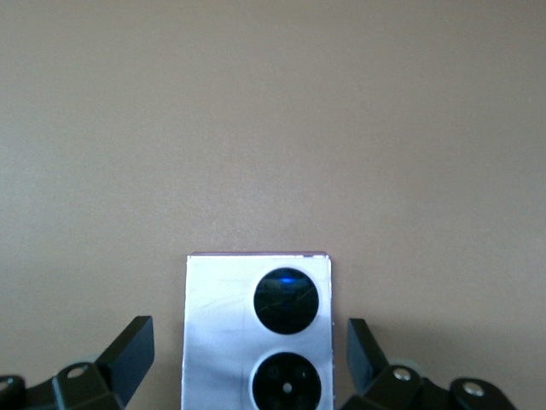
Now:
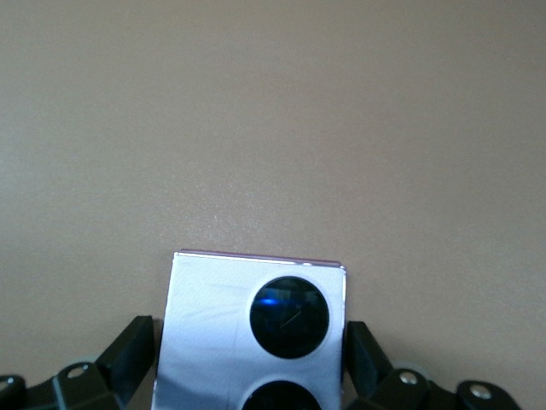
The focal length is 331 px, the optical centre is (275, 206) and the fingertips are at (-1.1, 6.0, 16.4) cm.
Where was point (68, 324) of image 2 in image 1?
[104, 326]
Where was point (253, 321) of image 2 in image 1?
[257, 306]
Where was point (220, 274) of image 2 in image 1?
[226, 271]
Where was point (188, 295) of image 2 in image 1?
[202, 290]
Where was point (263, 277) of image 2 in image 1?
[262, 270]
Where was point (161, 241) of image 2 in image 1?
[171, 249]
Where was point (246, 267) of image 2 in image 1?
[247, 263]
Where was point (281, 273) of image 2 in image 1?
[277, 266]
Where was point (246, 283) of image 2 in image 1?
[249, 276]
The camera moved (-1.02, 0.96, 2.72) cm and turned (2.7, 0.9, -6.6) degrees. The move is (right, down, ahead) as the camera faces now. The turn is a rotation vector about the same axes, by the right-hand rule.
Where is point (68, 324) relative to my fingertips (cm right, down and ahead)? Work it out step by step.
In image 1: (104, 326)
Lens distortion: small
With the camera's turn undone = (104, 326) rotated by (-2.7, -0.9, 6.6) degrees = (80, 324)
Parallax in x = 80 − 68 = 12 px
Pixels from centre = 80 − 275 = -195 px
Depth = (focal length × move right − pixels from centre × move ahead) ÷ parallax = (331 × (-1.02) − (-195) × 2.72) ÷ 12 = (-337.62 − (-530.4)) ÷ 12 = 192.78 ÷ 12 = 16.1 cm
Right of the camera = (x − centre x) × depth ÷ focal length = (68 − 275) × 16.1 ÷ 331 = -10.1 cm
Down from the camera = (y − centre y) × depth ÷ focal length = (324 − 206) × 16.1 ÷ 331 = 5.7 cm
Offset = (right, down, depth) − fingertips = (-10.1, 5.7, 16.1) − (-1.1, 6.0, 16.4) = (-9.0, -0.3, -0.3) cm
Would closing now pinch that exact spot? no
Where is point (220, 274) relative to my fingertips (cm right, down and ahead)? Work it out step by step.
In image 1: (226, 271)
Lens distortion: small
With the camera's turn undone = (226, 271) rotated by (-2.7, -0.9, 6.6) degrees = (212, 281)
Parallax in x = 212 − 220 = -8 px, too small to triangulate
Depth by eye ≈ 14.7 cm
Right of the camera = (x − centre x) × depth ÷ focal length = (220 − 275) × 14.7 ÷ 331 = -2.4 cm
Down from the camera = (y − centre y) × depth ÷ focal length = (274 − 206) × 14.7 ÷ 331 = 3.0 cm
Offset = (right, down, depth) − fingertips = (-2.4, 3.0, 14.7) − (-1.1, 6.0, 16.4) = (-1.3, -3.0, -1.7) cm
Would closing now pinch that exact spot? no
